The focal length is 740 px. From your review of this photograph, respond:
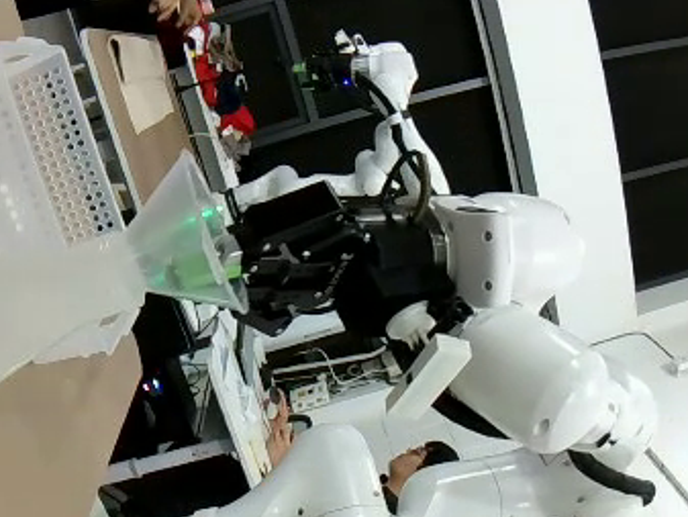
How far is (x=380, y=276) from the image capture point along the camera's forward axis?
47.0cm

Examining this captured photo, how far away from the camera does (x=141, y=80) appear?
7.036 feet

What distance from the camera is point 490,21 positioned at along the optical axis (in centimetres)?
440.6

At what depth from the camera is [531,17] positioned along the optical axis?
4322mm

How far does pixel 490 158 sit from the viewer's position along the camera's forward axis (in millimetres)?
4935

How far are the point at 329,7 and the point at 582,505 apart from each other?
4.121 meters

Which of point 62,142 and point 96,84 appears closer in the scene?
point 62,142

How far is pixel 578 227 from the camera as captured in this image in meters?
4.787

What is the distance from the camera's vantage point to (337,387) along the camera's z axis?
5161 mm

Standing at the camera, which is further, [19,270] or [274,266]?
[274,266]

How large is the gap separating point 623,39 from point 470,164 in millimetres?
1354

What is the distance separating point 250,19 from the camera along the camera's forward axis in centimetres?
441.4

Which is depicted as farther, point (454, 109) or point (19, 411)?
point (454, 109)

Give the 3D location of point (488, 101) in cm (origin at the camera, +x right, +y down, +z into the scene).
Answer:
(96.0, -105.8, 479.8)

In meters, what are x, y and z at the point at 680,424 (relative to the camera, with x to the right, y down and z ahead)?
(1.939, 0.902, 3.856)

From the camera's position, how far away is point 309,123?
468.0cm

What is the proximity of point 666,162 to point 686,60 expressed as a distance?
2.438ft

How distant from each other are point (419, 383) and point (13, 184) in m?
0.370

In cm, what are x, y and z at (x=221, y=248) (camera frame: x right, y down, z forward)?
(-7.1, -0.7, 42.8)

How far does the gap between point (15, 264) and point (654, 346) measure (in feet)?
16.048

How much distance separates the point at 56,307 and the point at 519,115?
4.411m

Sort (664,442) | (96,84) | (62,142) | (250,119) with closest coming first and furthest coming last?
(62,142)
(96,84)
(664,442)
(250,119)

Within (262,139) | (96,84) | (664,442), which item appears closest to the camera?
(96,84)
